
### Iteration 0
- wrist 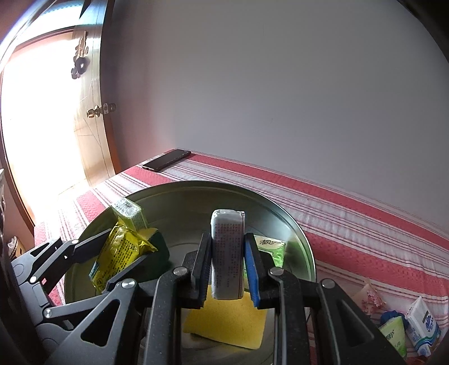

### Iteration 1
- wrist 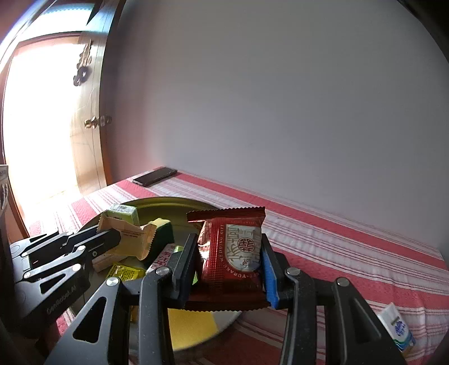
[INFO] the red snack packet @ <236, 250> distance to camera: 0.088 m
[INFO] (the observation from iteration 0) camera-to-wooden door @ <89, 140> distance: 0.773 m
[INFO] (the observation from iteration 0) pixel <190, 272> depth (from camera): 0.077 m
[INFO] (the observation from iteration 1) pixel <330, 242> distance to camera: 0.296 m
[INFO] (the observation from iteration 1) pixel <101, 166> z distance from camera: 0.731 m
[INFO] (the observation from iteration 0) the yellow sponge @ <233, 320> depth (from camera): 0.116 m
